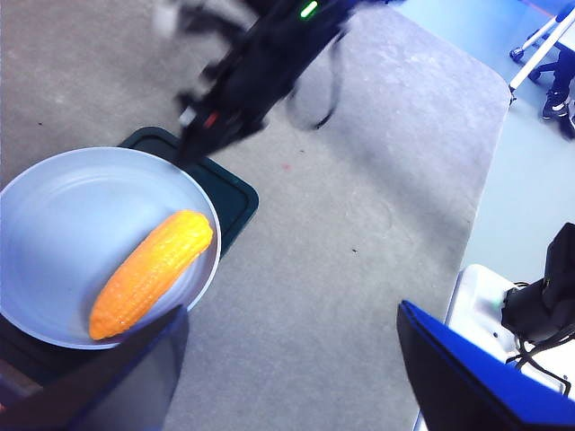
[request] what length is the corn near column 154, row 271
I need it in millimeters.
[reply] About 142 mm
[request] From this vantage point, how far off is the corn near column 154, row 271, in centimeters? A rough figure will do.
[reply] About 36 cm
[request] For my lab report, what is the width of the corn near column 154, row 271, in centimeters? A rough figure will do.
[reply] About 5 cm
